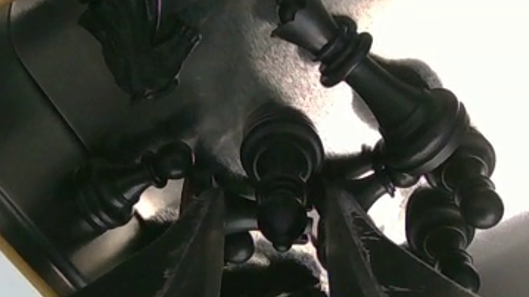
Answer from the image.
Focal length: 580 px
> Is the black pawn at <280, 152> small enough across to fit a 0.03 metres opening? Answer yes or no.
Yes
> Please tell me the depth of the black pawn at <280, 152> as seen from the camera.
I'd estimate 0.156 metres.
